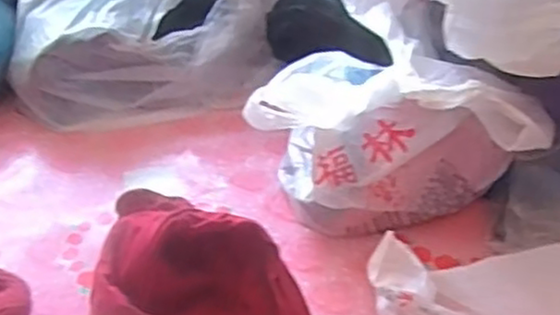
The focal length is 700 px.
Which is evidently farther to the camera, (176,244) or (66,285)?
(66,285)

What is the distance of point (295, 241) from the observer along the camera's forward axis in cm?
77.3

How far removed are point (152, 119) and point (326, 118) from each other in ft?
1.020

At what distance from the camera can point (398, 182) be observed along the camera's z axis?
0.765 meters

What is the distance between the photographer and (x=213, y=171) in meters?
0.857

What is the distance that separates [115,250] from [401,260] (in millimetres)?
273

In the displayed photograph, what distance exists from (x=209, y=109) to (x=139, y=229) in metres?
0.353

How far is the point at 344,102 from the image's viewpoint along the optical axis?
0.722 meters

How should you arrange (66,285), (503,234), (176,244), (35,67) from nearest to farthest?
1. (176,244)
2. (66,285)
3. (503,234)
4. (35,67)

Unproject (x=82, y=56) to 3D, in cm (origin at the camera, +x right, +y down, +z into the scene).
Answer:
(-25.1, -12.8, 87.5)

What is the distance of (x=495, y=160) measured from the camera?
0.833 m

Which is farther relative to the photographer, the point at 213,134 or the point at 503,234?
the point at 213,134

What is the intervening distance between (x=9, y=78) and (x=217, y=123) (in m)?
0.282

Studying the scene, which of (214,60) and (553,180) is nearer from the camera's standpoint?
(553,180)

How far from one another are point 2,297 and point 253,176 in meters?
0.336

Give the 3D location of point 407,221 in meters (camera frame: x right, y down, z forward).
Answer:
(0.141, 0.072, 0.801)

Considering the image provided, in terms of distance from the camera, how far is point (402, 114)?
0.768m

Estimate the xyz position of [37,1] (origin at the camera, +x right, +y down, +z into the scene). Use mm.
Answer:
(-332, -214, 938)

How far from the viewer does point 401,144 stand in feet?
2.500

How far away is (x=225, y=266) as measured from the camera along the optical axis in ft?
2.086

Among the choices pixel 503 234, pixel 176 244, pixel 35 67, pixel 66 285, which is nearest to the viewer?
pixel 176 244

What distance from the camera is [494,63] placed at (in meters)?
0.676

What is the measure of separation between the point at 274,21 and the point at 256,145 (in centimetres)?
17.3
